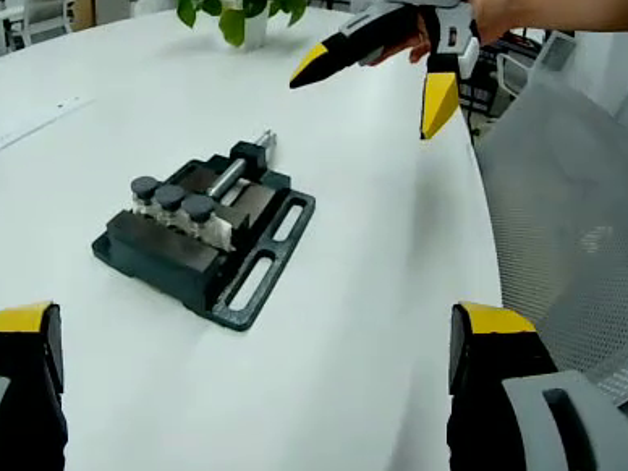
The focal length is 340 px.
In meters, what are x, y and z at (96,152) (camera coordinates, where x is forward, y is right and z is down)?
(0.321, -0.244, -0.086)

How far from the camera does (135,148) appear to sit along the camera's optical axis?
0.341 m

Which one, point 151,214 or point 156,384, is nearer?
point 156,384

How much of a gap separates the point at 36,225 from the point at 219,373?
206mm

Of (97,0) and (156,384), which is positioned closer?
(156,384)

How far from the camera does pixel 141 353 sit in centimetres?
18.2

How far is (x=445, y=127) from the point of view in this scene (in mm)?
520

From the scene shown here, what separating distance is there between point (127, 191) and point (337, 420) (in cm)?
26.4

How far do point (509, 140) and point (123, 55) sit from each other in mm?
788

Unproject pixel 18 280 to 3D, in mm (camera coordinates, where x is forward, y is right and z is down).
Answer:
(185, -214, 48)

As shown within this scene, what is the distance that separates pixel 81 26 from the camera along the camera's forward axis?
3.189 meters

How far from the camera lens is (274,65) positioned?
63.9 centimetres

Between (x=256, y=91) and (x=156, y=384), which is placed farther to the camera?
(x=256, y=91)

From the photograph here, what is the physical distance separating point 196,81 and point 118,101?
14.8 cm

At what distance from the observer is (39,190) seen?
0.846 ft

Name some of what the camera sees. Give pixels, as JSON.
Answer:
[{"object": "mesh chair", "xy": [594, 225]}]

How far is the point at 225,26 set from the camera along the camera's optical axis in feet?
2.050

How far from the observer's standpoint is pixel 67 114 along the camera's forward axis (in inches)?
14.84
